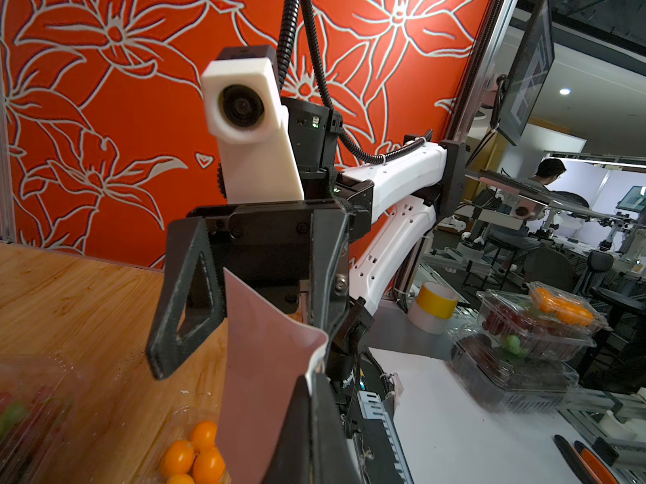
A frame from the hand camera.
Q1. Which is closest to the camera between the oranges @ 191,453 and the spot at 23,303?
A1. oranges @ 191,453

Q2. Find the distance between the spot at 144,228 and the camera. Answer in cm. No need to be exact. Number only.
A2. 67

Q3. How far away from the viewer does the spot at 191,38 sit (cm)? No need to be exact. Number only.
A3. 56

